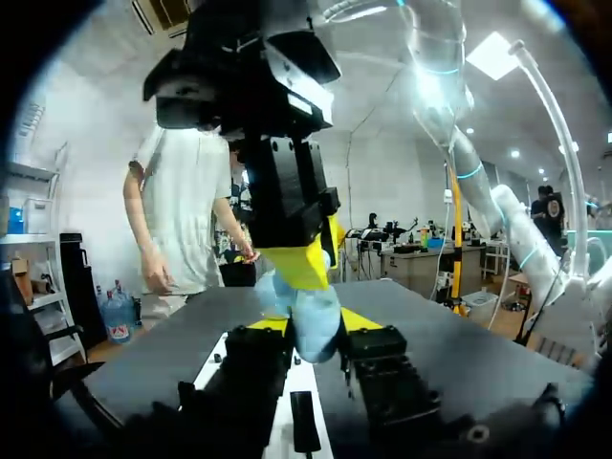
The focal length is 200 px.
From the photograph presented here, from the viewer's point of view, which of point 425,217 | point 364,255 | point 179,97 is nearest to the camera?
point 179,97

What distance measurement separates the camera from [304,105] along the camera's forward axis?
7.2 cm

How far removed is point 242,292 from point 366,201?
2.501 meters

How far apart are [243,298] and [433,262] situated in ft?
4.856

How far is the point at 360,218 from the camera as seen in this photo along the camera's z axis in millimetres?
2827

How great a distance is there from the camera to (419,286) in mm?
1425

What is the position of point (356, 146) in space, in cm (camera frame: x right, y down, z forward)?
(63.1, -133.1, 283.6)

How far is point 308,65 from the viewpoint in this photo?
7.3cm

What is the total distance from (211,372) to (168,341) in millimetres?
145

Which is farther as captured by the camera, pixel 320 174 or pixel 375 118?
pixel 375 118

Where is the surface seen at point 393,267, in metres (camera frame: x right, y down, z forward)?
(0.671, 0.287, 1.615)

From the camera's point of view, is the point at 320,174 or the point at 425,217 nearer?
the point at 320,174

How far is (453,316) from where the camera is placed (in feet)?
1.114

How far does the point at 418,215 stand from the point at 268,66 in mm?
3190

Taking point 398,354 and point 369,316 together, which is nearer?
point 398,354

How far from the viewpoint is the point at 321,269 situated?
0.320 ft

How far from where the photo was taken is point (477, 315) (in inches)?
44.70

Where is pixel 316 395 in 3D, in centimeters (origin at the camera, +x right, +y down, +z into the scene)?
(0.2, 18.7, 17.8)

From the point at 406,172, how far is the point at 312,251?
323.7cm

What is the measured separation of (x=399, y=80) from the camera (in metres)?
1.687

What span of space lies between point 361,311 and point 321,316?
39.8 centimetres

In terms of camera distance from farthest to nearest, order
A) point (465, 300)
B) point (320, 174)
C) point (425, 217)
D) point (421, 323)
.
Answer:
point (425, 217) > point (465, 300) > point (421, 323) > point (320, 174)

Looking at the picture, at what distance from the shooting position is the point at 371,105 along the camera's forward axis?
7.317 feet
